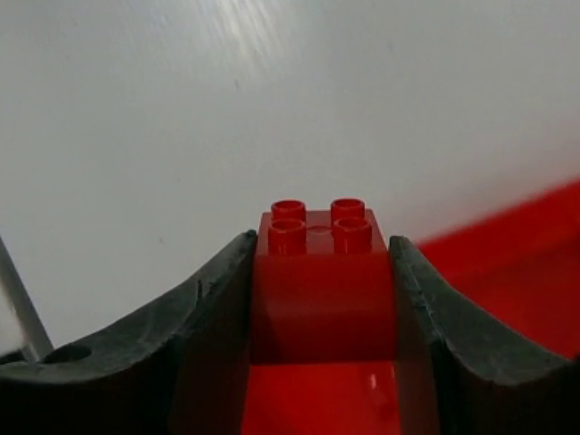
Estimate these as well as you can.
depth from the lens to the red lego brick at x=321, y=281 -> Its depth is about 131 millimetres.
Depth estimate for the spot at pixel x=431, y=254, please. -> About 288 millimetres from the camera.
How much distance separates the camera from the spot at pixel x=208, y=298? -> I'd say 103 millimetres.
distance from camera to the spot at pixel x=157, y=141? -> 352 millimetres from the camera.
